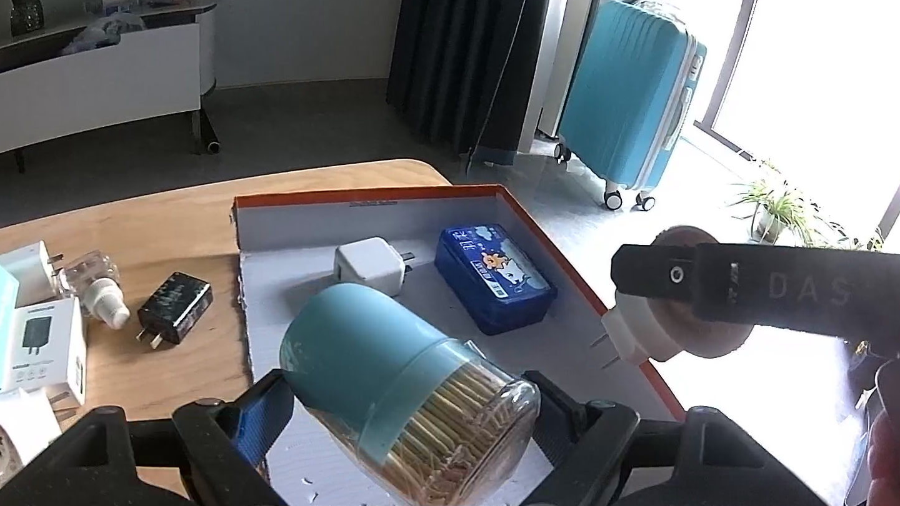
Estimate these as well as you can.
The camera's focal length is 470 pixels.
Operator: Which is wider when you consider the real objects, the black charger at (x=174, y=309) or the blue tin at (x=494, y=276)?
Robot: the blue tin
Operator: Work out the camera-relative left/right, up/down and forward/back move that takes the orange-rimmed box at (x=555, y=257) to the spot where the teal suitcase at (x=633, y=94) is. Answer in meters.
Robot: right 0.508 meters, up 0.479 meters, forward 0.779 meters
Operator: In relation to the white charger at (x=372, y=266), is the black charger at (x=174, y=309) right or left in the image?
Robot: left
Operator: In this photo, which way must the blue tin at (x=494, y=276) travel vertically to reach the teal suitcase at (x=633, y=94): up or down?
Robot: up
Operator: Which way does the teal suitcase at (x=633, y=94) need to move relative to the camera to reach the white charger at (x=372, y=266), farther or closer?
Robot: closer
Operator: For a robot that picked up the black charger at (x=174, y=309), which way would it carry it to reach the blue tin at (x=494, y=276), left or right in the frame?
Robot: right
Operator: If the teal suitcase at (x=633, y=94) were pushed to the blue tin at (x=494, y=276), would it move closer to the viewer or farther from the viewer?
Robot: closer
